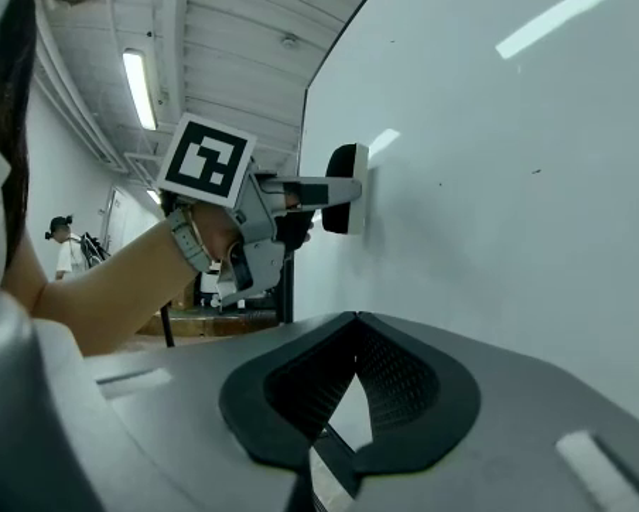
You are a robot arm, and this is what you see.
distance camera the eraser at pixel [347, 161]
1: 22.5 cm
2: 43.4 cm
1
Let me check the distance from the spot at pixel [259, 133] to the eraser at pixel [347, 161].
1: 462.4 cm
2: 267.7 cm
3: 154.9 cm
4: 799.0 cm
2
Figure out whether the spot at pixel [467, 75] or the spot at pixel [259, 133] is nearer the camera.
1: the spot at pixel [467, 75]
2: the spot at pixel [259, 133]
1
